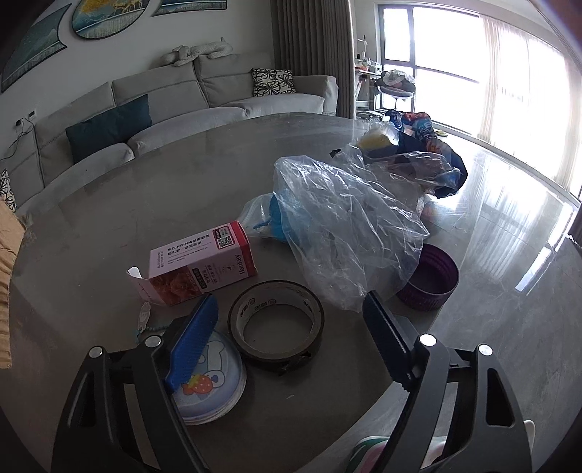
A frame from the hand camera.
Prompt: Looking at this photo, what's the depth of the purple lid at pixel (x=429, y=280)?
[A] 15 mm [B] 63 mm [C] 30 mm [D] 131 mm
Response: D

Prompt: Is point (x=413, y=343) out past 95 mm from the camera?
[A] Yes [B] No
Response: B

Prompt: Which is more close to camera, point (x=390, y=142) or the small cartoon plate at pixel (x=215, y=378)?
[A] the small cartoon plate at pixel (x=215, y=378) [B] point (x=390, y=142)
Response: A

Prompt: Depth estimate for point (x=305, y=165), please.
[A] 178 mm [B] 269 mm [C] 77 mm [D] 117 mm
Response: D

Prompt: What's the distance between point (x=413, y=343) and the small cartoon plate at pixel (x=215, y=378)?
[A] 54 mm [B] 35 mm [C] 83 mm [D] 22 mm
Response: C

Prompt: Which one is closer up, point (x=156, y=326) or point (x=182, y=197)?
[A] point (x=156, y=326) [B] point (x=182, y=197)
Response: A

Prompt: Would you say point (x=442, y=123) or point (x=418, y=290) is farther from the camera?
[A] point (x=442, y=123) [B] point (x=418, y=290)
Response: A

